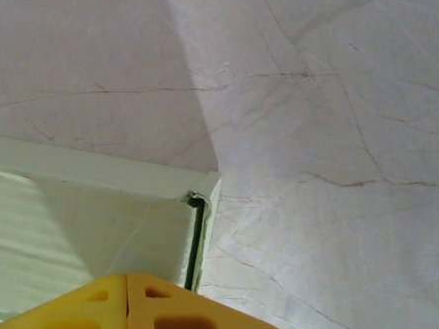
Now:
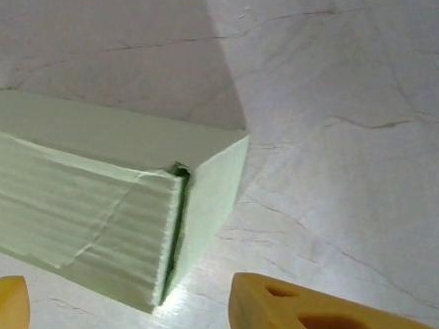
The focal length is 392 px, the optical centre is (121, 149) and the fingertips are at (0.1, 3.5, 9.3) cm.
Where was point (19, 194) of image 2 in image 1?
[1, 236]
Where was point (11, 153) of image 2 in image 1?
out of view
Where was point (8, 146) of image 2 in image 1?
out of view
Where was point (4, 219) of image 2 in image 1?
out of view
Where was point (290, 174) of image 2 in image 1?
[265, 228]
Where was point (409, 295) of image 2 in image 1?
out of view
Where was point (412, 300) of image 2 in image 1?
out of view
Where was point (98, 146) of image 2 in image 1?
[99, 183]
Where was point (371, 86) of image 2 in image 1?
[342, 146]
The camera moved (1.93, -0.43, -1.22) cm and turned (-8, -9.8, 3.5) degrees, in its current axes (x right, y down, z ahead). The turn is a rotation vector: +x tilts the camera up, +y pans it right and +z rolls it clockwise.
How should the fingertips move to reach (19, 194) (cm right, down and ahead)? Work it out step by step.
Match in image 1: (1, 236)
Lens distortion: small
Corrected for the turn = (1, 236) rotated by (8, 9.8, -3.5) degrees = (77, 183)
Disparity in x = 77 − 19 = 58 px
Pixels from centre = 77 − 121 = -44 px
Depth = (focal length × move right − pixels from centre × move ahead) / disparity = (392 × 1.93 − (-44) × (-1.22)) / 58 = (756.56 − 53.68) / 58 = 702.88 / 58 = 12.1 cm
Right of the camera = (x − centre x) × depth / focal length = (19 − 121) × 12.1 / 392 = -3.1 cm
Down from the camera = (y − centre y) × depth / focal length = (194 − 149) × 12.1 / 392 = 1.4 cm
Offset = (right, down, depth) − fingertips = (-3.1, 1.4, 12.1) − (0.1, 3.5, 9.3) = (-3.2, -2.1, 2.8) cm
Between the fingers? no
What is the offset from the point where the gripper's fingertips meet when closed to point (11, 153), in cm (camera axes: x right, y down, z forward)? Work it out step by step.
Match in image 1: out of view, so can't triangulate
Depth ≈ 11.8 cm
Right of the camera = (x − centre x) × depth / focal length = (11 − 121) × 11.8 / 392 = -3.3 cm
Down from the camera = (y − centre y) × depth / focal length = (153 − 149) × 11.8 / 392 = 0.1 cm
Offset = (right, down, depth) − fingertips = (-3.3, 0.1, 11.8) − (0.1, 3.5, 9.3) = (-3.4, -3.4, 2.5) cm
Between the fingers? no
